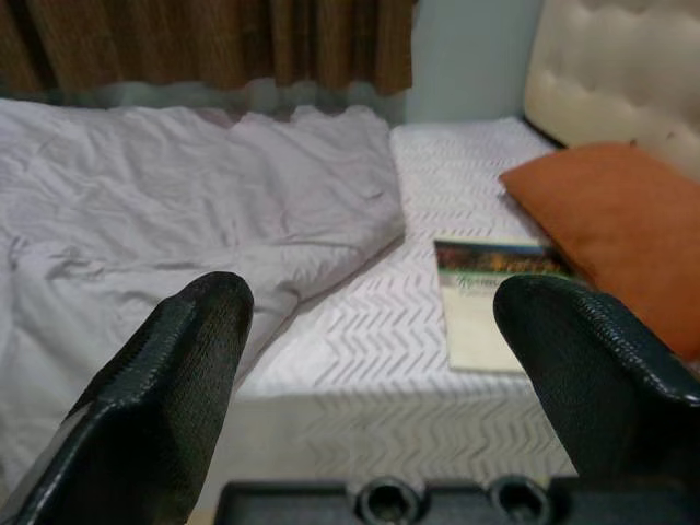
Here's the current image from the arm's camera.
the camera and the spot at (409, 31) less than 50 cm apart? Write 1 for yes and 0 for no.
0
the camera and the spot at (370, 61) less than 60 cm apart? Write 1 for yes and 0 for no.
0
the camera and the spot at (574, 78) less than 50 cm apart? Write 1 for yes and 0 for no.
0
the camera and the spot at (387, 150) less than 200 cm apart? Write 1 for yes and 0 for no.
1
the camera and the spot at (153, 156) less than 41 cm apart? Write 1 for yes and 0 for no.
0
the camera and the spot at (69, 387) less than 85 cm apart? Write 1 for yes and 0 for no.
1
